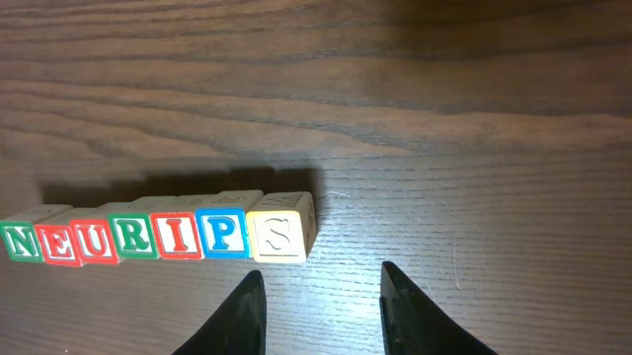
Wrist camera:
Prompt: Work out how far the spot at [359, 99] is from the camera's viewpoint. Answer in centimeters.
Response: 17.0cm.

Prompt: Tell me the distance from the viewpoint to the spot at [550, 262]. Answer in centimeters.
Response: Depth: 17.1cm.

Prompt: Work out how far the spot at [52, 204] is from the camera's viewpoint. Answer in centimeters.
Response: That's 23.5cm.

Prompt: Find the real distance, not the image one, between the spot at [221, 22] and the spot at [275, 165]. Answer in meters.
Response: approx 0.084m

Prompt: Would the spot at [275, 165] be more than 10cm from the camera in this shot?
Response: yes

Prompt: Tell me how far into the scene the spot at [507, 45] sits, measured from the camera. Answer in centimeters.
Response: I'd estimate 14.9cm.

